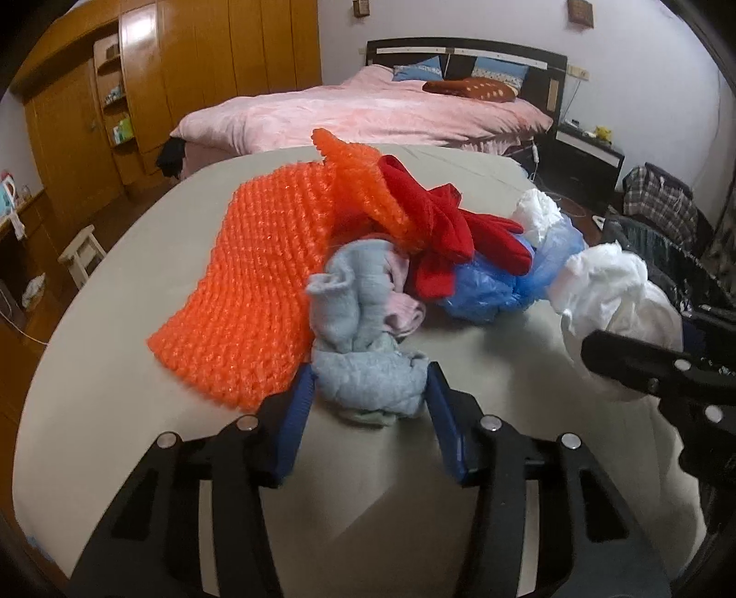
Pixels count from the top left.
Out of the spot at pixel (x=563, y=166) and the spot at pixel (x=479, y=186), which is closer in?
the spot at pixel (x=479, y=186)

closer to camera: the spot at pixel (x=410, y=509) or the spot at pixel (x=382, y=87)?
the spot at pixel (x=410, y=509)

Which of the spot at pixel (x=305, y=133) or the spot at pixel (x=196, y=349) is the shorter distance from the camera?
the spot at pixel (x=196, y=349)

